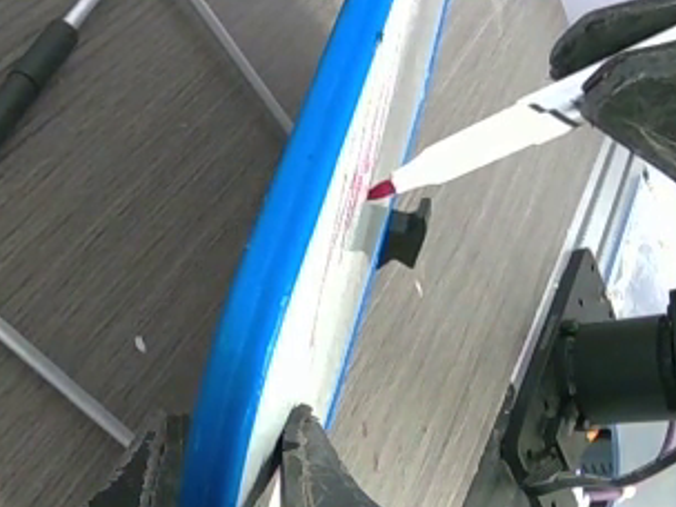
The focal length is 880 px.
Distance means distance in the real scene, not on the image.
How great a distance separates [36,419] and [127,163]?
0.295ft

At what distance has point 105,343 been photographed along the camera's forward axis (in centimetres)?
25.7

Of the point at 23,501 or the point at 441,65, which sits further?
the point at 441,65

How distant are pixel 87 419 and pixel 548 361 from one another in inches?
13.05

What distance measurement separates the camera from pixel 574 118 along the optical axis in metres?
0.18

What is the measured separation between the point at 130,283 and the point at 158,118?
61 mm

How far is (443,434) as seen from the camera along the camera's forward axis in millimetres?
423

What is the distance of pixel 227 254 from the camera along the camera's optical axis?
0.31 m

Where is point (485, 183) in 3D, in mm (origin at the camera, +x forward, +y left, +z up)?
(515, -83, 39)

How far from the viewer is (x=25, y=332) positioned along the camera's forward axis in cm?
23.4

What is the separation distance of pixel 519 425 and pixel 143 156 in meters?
0.28

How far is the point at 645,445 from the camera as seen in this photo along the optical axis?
2.080 ft

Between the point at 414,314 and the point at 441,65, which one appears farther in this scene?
the point at 441,65

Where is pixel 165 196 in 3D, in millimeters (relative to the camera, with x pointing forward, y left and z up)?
(291, 58, 19)

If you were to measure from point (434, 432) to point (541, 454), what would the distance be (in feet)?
0.33

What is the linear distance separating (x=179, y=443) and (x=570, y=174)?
1.823 ft

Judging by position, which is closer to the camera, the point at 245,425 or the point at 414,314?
the point at 245,425

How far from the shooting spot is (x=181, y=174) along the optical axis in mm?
299

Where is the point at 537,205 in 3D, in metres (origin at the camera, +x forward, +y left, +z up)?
(0.578, -0.126, 0.029)

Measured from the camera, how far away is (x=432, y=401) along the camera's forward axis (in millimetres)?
420

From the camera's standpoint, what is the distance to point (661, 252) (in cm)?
79.7

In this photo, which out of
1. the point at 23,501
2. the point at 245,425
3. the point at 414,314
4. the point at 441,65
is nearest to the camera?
the point at 245,425

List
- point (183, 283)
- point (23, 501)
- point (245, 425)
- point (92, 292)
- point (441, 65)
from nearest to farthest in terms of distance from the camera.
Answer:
1. point (245, 425)
2. point (23, 501)
3. point (92, 292)
4. point (183, 283)
5. point (441, 65)
